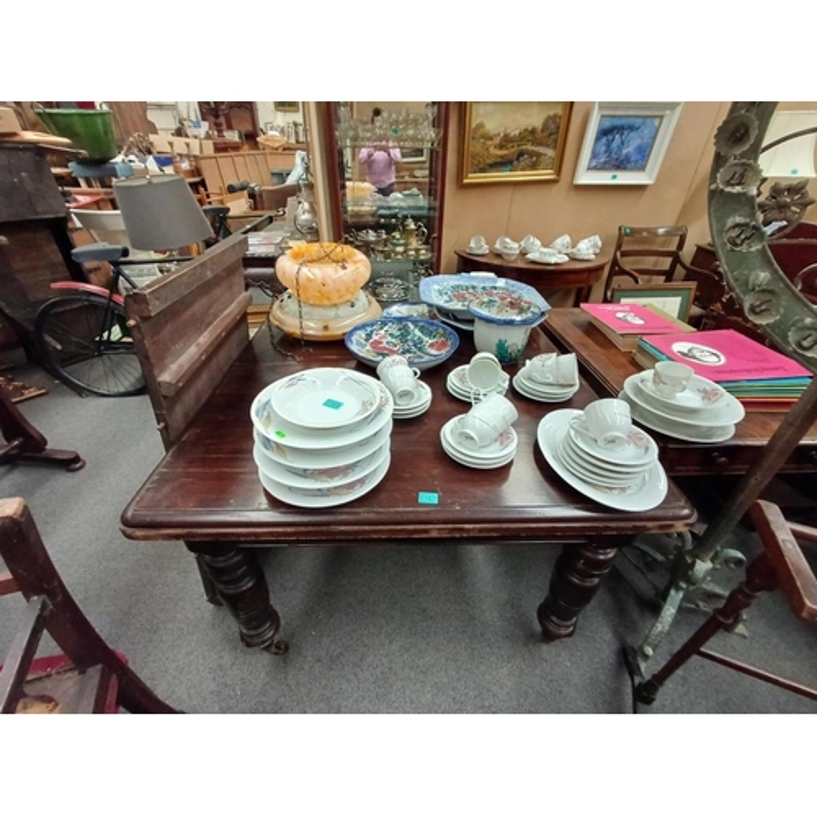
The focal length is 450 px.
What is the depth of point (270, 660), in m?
1.11
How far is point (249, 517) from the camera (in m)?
0.71
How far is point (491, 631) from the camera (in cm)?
117.3
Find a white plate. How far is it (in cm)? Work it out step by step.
Location: (317, 435)
Edge pixels: (255, 427), (388, 420)
Size in the image = sqrt((388 - 255)**2 + (427 - 420)**2) = 133 px
Real size ~ 21.2 cm
Depth = focal length * real size / size in the image = 450 * 21.2 / 133 = 71.7 cm
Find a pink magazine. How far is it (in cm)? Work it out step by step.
Location: (726, 357)
Edge pixels: (649, 340), (811, 373)
Size in the image = sqrt((811 - 649)**2 + (373 - 340)**2) = 165 px
Real size ~ 38.0 cm
Depth = focal length * real size / size in the image = 450 * 38.0 / 165 = 103.6 cm
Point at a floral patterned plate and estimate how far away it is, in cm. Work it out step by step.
Location: (471, 291)
Edge pixels: (420, 291), (549, 304)
Size in the image = sqrt((549 - 420)**2 + (304 - 291)**2) = 130 px
Real size ~ 36.3 cm
Depth = focal length * real size / size in the image = 450 * 36.3 / 130 = 125.7 cm
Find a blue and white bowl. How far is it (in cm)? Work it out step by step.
Location: (402, 340)
Edge pixels: (345, 339), (458, 342)
Size in the image = sqrt((458 - 345)**2 + (342 - 339)**2) = 113 px
Real size ~ 27.4 cm
Depth = focal length * real size / size in the image = 450 * 27.4 / 113 = 109.1 cm
